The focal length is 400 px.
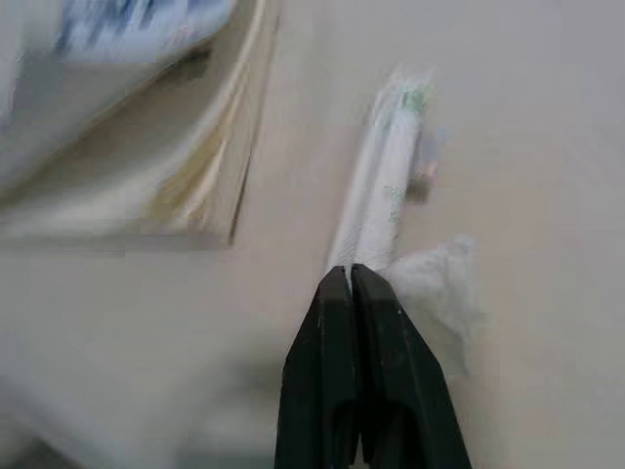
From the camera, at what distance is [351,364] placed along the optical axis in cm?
6.8

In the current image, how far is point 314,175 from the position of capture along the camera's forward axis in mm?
158

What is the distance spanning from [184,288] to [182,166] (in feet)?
0.145

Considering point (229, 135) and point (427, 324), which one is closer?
point (427, 324)

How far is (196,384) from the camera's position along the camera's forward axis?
0.127 meters

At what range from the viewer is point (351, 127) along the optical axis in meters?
0.166

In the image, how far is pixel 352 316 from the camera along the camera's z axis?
0.268ft

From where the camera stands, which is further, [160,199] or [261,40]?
[261,40]

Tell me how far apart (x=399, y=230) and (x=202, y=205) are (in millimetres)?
67

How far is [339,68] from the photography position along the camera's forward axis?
0.612ft

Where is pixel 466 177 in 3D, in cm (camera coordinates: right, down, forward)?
(5.4, -1.9, 13.9)

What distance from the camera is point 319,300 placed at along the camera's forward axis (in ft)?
0.284

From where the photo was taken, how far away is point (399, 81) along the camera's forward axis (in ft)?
0.479

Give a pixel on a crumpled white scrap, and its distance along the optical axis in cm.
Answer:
(440, 277), 10.4 cm

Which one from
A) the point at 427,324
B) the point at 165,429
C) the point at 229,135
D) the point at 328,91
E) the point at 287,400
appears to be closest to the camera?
the point at 287,400

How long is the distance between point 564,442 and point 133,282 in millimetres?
144

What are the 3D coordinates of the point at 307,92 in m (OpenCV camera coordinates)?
(-0.003, -0.064, 0.182)

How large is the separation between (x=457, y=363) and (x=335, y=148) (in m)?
0.096
